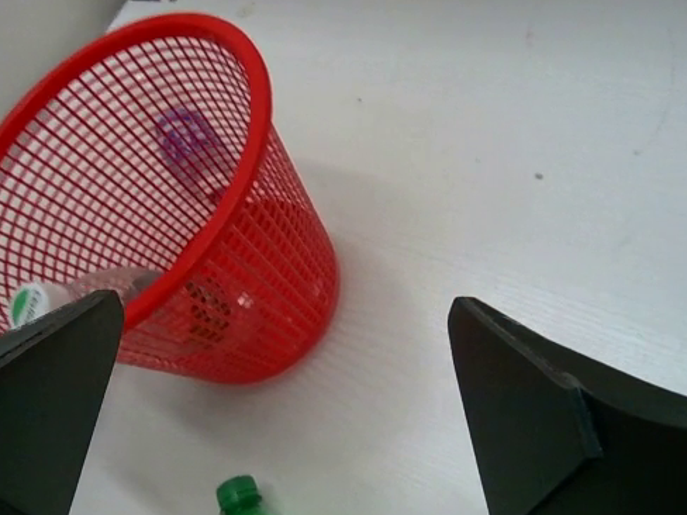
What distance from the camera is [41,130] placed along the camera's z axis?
0.423 metres

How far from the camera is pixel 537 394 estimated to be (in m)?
0.095

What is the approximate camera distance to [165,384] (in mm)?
509

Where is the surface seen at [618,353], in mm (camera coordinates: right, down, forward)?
(186, 65, 386)

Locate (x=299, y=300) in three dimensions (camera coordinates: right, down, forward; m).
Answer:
(-0.033, 0.031, 0.401)

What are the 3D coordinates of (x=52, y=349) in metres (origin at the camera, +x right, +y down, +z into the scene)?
(-0.058, 0.019, 0.107)

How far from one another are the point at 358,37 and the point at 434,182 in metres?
0.225

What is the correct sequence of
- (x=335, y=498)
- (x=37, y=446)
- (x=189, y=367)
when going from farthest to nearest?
(x=335, y=498), (x=189, y=367), (x=37, y=446)

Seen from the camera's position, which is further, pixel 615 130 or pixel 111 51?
pixel 615 130

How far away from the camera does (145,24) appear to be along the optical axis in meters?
0.378

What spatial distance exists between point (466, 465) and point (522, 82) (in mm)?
337

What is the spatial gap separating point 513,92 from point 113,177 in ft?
1.205

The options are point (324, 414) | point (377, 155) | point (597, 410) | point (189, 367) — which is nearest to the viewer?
point (597, 410)

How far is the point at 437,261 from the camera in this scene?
1.522 ft

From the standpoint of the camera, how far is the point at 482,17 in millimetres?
562

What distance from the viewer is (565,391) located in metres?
0.085

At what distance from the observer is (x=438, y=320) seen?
1.447 feet

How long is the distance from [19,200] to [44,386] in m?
0.384

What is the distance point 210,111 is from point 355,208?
159 millimetres

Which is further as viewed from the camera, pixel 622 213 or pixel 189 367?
pixel 622 213

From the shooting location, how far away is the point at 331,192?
1.757ft

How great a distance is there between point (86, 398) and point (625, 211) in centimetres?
41.1

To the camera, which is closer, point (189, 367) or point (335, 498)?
point (189, 367)
